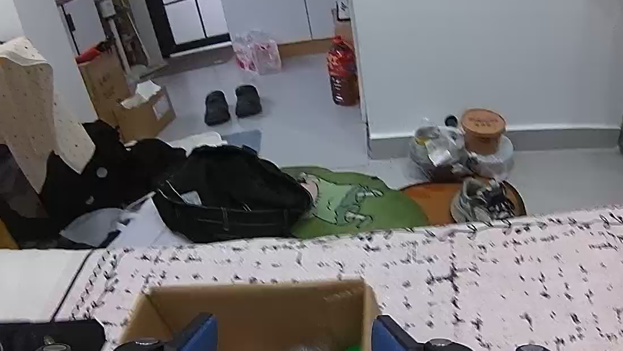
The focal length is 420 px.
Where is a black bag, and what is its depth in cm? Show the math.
Position in the image: (225, 192)
Endpoints: (153, 198), (301, 186)
Size in pixels = √((301 - 153)² + (198 - 186)²) = 148 px
Actual size ≈ 39.3 cm
Depth = focal length × actual size / size in pixels = 420 × 39.3 / 148 = 111.5 cm
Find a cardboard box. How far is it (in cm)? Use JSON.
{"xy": [146, 112], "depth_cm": 176.3}
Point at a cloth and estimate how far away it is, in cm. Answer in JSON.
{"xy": [8, 102], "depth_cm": 91.6}
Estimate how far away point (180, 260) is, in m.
0.431
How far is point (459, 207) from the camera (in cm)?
102.5
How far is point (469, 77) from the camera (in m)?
1.179
